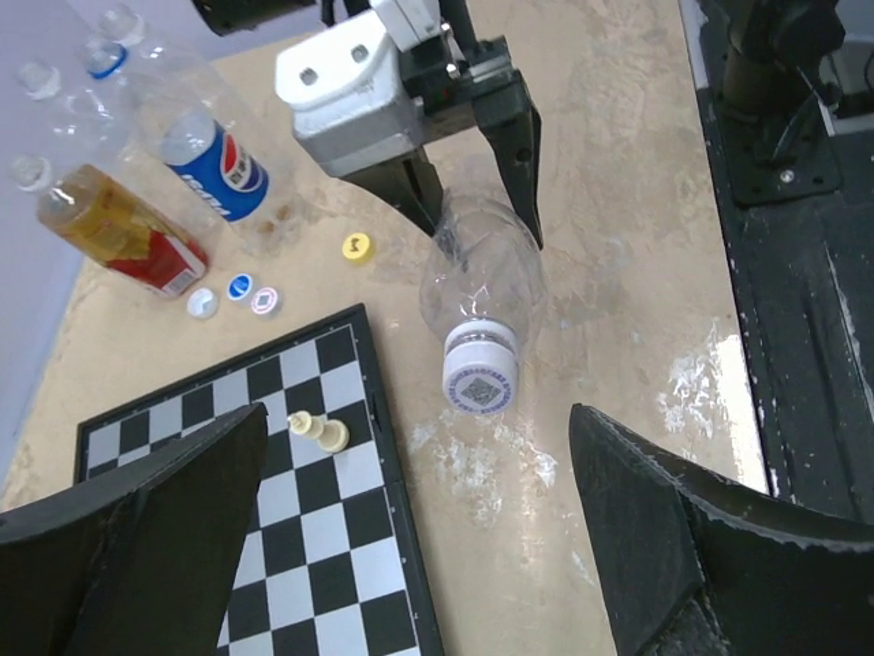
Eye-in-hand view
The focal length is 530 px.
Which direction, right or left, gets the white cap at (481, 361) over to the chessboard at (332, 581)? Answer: Left
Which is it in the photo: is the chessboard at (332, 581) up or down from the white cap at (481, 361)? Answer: Down
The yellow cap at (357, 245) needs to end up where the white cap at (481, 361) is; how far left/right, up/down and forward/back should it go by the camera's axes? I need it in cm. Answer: 9.7 cm right, then 9.3 cm down, then 30.9 cm back
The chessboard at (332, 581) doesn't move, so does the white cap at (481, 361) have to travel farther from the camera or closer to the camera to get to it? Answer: Farther
